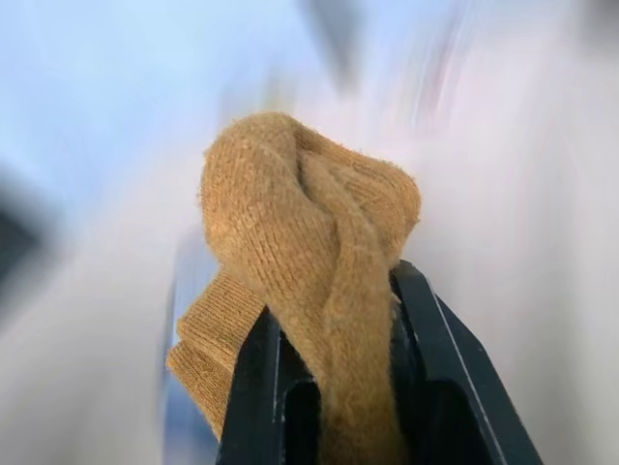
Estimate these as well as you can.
what is distance of the point at (264, 230) to the camera
Answer in a sentence.
Answer: From the look of it, the point at (264, 230) is 6cm from the camera.
what is distance of the point at (249, 195) to the camera
Answer in a sentence.
Answer: From the look of it, the point at (249, 195) is 7cm from the camera.
what is distance of the point at (368, 316) to the camera
Answer in a sentence.
Answer: From the look of it, the point at (368, 316) is 6cm from the camera.
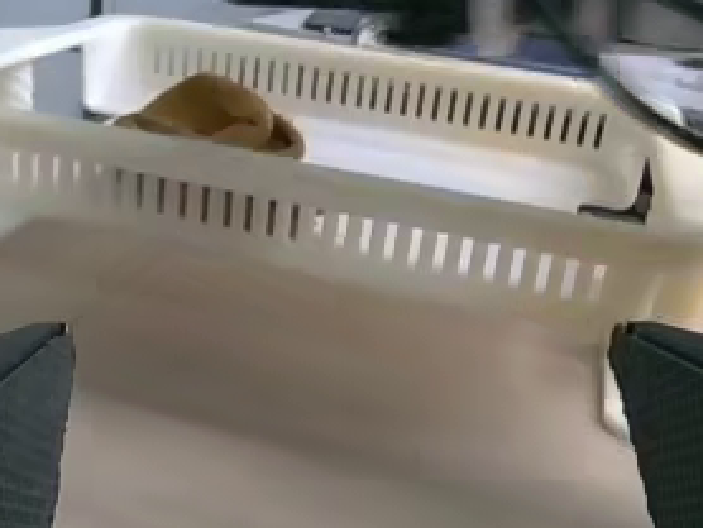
what is distance of the point at (122, 468) to the camera
Answer in a sentence.
Answer: From the look of it, the point at (122, 468) is 34cm from the camera.
what is distance of the point at (393, 29) to the camera
Answer in a sentence.
Answer: From the look of it, the point at (393, 29) is 38cm from the camera.
what is distance of the point at (120, 64) to the camera
Answer in a sentence.
Answer: From the look of it, the point at (120, 64) is 62cm from the camera.
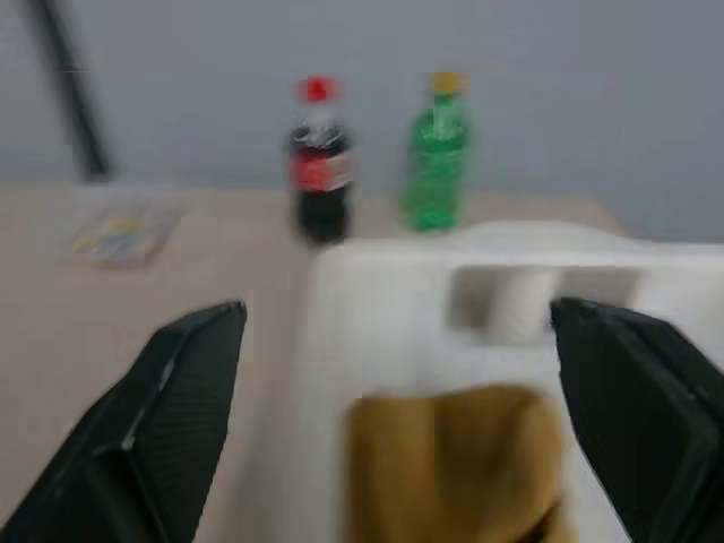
what is distance of the point at (330, 130) to the camera
Answer in a sentence.
Answer: From the look of it, the point at (330, 130) is 41cm from the camera.
what is distance of the point at (325, 205) to the camera
Answer in a sentence.
Answer: From the look of it, the point at (325, 205) is 44cm from the camera.
what is distance of the point at (620, 513) to the camera
Answer in a sentence.
Answer: From the look of it, the point at (620, 513) is 7cm from the camera.
